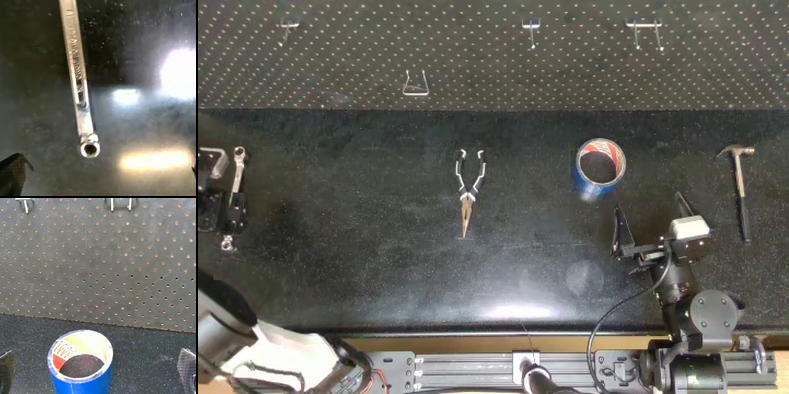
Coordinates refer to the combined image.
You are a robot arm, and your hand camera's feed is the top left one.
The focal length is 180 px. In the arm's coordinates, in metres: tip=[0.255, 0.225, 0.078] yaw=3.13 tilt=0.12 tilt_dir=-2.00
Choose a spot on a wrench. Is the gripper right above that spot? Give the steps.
Wrench: pixel (78, 81)
Spot straight below the gripper: (107, 108)
Gap right in the image ≈ -0.025 m
Gap up in the image ≈ 0.027 m
Image right, in the arm's axes = (cos(yaw), sin(yaw)) = (cos(3.13), sin(3.13)) = (-1.000, 0.012)
Image up, in the arm's axes = (-sin(yaw), cos(yaw)) = (-0.012, -1.000)
Move = gap right × image right + gap up × image up = -0.025 × (-1.000, 0.012) + 0.027 × (-0.012, -1.000) = (0.025, -0.027) m
Target = tip + move = (0.255, 0.225) + (0.025, -0.027) = (0.280, 0.198) m
Distance to move = √(0.025² + (-0.027)²) = 0.037 m
Lined up (within 0.02 m)? 0.037 ≥ 0.02, so no
